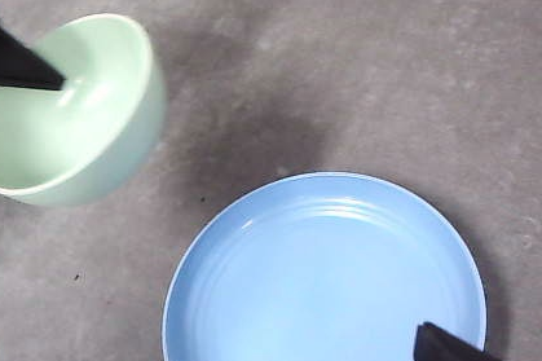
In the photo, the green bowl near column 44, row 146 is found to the left of the gripper.
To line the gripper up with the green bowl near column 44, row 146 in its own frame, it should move 11.0 centimeters to the left and 4.0 centimeters down.
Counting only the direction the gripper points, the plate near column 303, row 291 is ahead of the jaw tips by 23.5 centimeters.
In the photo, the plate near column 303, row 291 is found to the right of the gripper.
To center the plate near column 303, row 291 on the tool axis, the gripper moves 6.8 centimeters to the right and 12.3 centimeters down.
